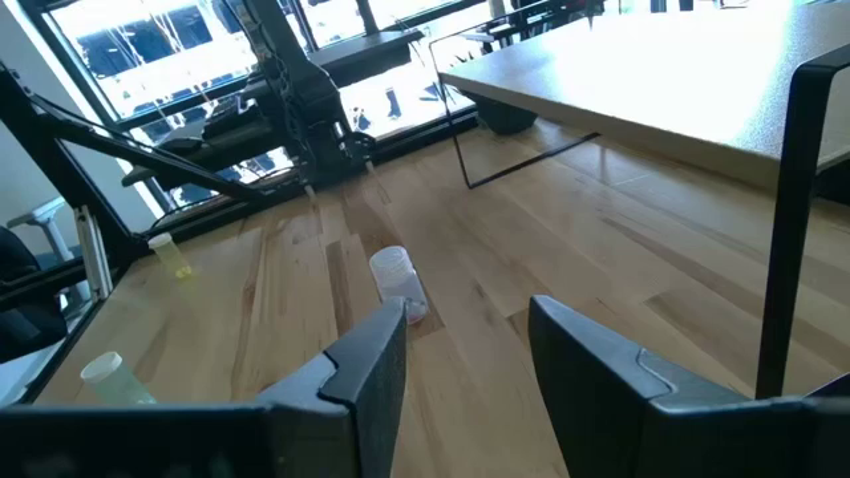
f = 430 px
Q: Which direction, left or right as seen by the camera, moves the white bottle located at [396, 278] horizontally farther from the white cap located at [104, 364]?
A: right
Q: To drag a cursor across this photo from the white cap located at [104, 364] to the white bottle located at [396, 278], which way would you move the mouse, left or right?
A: right
